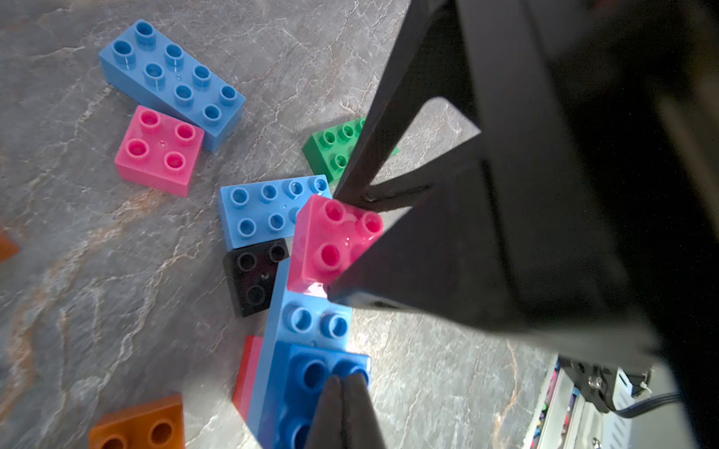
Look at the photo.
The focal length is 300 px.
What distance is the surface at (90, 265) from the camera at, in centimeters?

13.1 cm

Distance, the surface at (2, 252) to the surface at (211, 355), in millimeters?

95 mm

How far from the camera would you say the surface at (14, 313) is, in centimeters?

11.5 cm

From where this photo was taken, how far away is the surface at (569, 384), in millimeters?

296 mm

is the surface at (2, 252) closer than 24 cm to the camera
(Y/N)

Y

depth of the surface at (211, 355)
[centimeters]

14.9 cm

